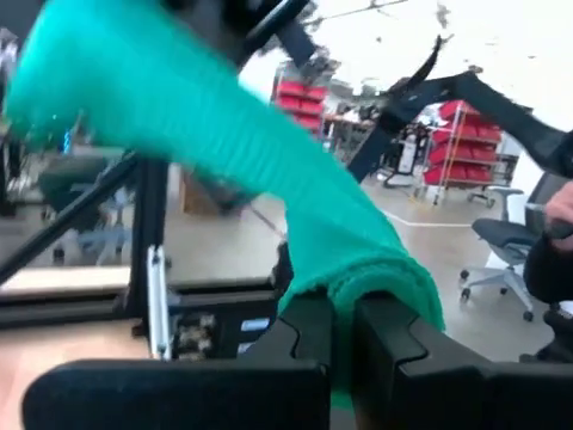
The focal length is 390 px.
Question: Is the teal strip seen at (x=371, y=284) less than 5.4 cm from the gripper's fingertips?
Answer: Yes

